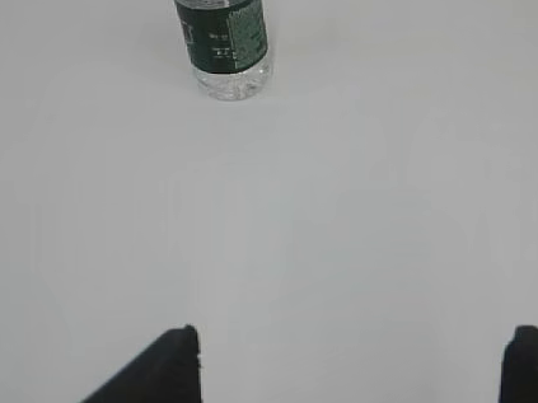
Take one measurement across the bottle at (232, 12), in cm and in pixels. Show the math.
Real size ≈ 5.7 cm
Opposite edges: (179, 22), (262, 8)
Size in the image = √((262 − 179)² + (22 − 8)²) = 84 px
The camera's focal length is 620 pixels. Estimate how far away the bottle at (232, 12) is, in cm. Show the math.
Depth = focal length × real size / size in the image = 620 × 5.7 / 84 = 42.1 cm
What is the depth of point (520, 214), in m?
0.421
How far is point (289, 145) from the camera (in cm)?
45.4
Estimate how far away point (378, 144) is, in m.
0.456
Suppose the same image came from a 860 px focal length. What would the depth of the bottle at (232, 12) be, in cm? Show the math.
Depth = focal length × real size / size in the image = 860 × 5.7 / 84 = 58.4 cm
